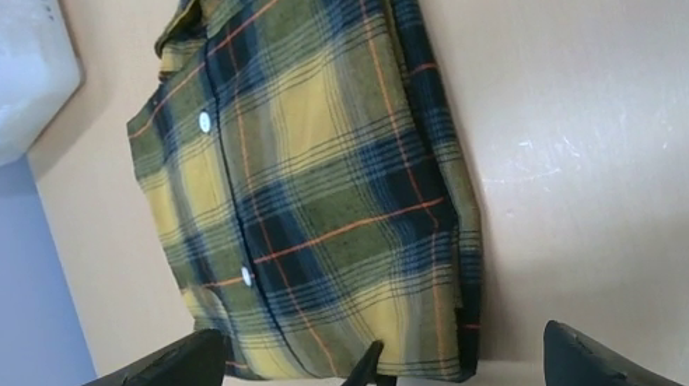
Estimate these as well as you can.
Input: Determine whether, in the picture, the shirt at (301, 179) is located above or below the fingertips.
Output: The shirt at (301, 179) appears above the fingertips in the picture.
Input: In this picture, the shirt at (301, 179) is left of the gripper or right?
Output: That's left.
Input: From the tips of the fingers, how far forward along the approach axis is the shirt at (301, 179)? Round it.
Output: 6 in more.
